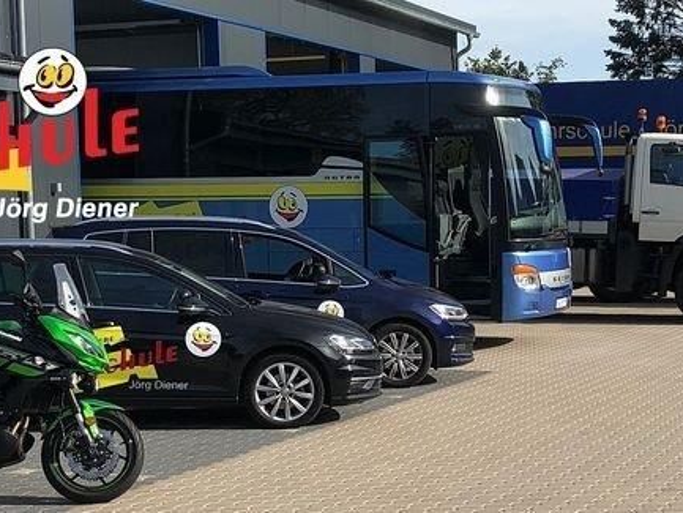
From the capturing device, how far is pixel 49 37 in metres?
15.6

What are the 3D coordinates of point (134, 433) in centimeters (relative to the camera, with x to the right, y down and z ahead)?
(-111, 95, 728)

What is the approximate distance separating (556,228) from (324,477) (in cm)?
786

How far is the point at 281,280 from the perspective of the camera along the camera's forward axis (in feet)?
38.5

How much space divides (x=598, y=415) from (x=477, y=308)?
4109mm

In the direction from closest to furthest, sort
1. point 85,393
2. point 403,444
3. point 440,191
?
point 85,393
point 403,444
point 440,191

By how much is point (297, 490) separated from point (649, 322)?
12692 millimetres

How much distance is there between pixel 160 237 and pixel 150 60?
10657mm

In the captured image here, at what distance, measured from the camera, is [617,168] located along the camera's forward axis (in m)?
20.0

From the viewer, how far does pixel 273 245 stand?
11.6 metres

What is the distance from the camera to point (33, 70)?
591 inches

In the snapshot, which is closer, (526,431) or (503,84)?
(526,431)

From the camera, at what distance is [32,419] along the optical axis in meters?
7.32

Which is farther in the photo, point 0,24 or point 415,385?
point 0,24

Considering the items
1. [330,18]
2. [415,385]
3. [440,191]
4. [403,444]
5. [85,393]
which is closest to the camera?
[85,393]

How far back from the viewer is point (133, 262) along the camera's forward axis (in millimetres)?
9520

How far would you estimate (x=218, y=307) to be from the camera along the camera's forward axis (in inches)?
382

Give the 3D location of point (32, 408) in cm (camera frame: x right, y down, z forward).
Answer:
(-164, 80, 724)

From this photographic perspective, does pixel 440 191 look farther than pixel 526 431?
Yes

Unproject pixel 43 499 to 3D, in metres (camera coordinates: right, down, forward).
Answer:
(-1.64, 1.34, 7.51)

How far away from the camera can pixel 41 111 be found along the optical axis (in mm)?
15381

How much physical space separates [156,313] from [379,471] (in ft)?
7.68

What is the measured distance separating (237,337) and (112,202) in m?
6.61
